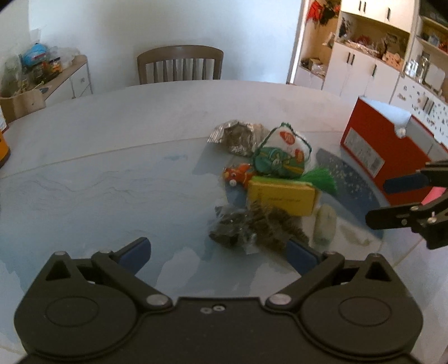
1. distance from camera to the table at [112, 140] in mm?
About 299 mm.
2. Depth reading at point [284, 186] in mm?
About 198 mm.
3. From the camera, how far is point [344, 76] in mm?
About 1715 mm.
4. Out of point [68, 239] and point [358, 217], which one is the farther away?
Point [358, 217].
